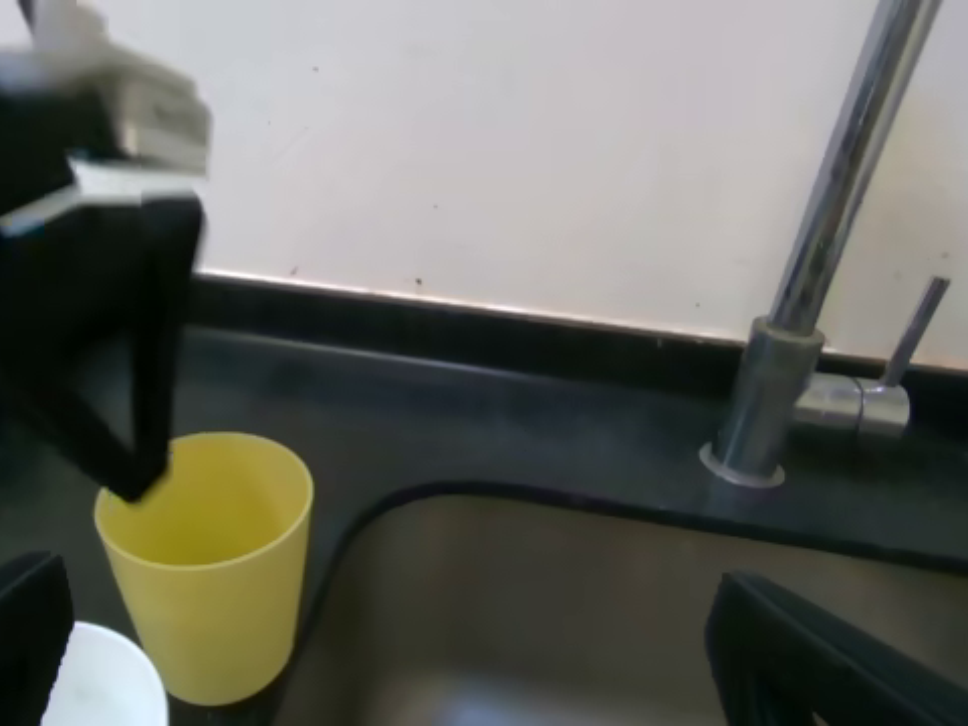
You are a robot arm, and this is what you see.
Which side of the fingers is the faucet seen at x=803, y=303 on, and how far over? Answer in a sentence. Answer: The sideways correction needed to align the end effector with the faucet seen at x=803, y=303 is 20.6 cm to the right.
